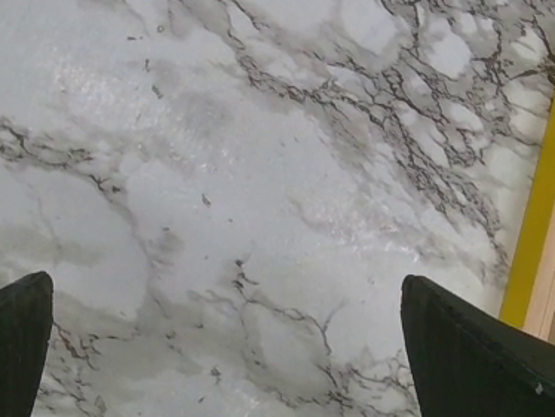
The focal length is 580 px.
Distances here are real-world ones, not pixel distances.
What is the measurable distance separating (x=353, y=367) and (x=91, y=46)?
0.643ft

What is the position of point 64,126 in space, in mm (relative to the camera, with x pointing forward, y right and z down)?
(255, -95, -36)

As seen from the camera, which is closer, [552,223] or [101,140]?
[101,140]

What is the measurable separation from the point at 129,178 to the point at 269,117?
2.78 inches

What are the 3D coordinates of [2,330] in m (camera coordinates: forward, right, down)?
(0.115, -0.056, 0.025)

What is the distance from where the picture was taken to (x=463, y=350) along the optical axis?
0.107m

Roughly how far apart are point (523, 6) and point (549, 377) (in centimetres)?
26.4

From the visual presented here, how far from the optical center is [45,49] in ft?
0.825

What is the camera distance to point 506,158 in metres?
0.301

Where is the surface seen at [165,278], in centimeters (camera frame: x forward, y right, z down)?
(26.7, -5.2, 3.2)

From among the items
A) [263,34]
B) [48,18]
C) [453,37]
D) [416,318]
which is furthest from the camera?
[453,37]

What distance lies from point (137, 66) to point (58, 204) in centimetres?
7.1

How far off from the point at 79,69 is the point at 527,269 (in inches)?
9.23

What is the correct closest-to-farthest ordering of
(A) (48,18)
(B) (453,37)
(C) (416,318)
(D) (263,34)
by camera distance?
(C) (416,318) → (A) (48,18) → (D) (263,34) → (B) (453,37)

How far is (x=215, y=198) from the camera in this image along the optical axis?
0.888ft

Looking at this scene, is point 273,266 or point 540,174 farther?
point 540,174

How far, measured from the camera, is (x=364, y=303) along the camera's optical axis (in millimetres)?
289

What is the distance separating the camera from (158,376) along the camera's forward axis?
26.9 centimetres

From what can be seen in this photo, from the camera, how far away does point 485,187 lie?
299mm

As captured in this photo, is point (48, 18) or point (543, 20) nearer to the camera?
point (48, 18)

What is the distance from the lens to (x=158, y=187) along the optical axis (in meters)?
0.265

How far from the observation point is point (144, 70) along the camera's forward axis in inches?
10.28

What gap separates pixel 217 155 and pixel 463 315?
0.176m
